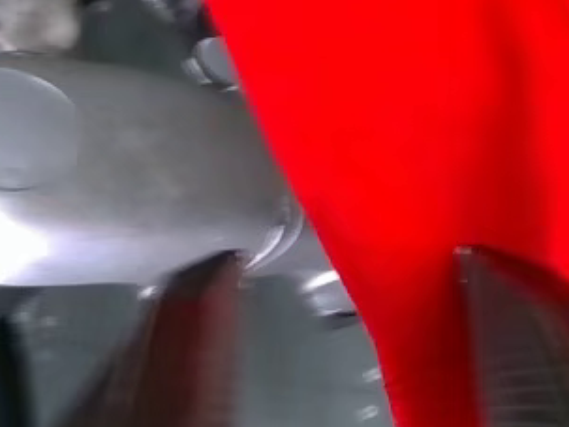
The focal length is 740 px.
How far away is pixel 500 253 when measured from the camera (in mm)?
84

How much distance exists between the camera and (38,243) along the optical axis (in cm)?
25.6

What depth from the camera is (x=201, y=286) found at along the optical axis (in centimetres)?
8.0

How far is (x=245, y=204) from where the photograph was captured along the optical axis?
1.103 feet

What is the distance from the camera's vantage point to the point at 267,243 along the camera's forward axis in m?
0.361

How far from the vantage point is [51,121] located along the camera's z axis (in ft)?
0.874

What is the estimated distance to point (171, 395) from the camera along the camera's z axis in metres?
0.068

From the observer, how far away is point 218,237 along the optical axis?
1.082 ft
